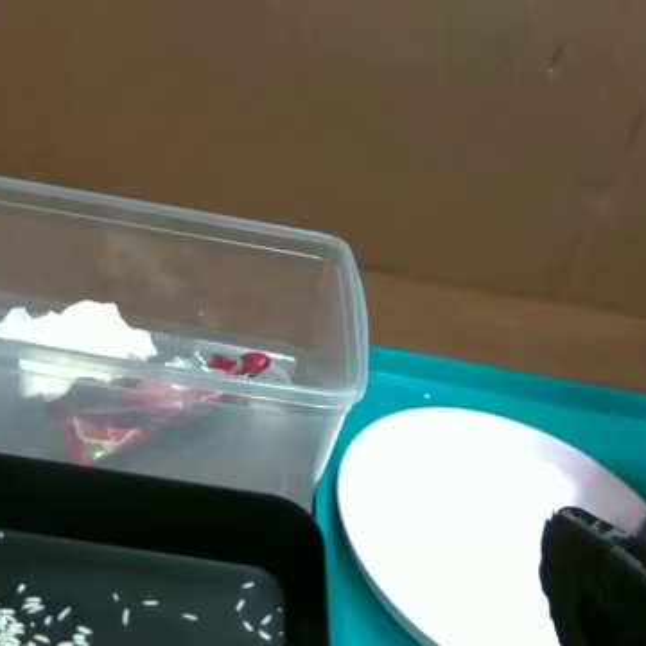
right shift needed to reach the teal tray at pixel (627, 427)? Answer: yes
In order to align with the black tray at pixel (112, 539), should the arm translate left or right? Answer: left
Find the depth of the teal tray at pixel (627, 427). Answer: 435 mm
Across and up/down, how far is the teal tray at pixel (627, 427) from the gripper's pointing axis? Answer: 270 mm right / 189 mm down
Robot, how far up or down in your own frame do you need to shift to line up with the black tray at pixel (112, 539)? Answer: 141 mm down
